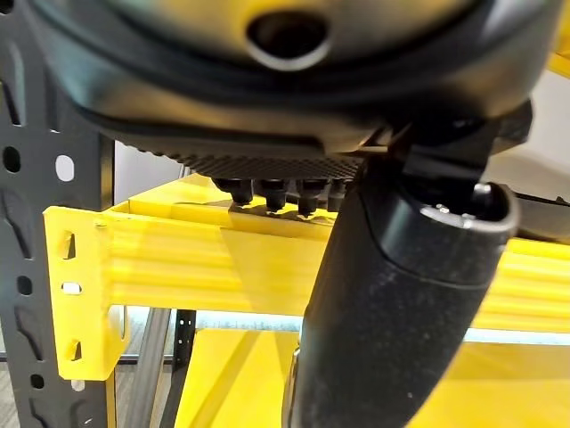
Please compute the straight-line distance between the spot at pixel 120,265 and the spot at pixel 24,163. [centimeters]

~6.6 cm

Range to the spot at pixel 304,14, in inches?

~1.6 in

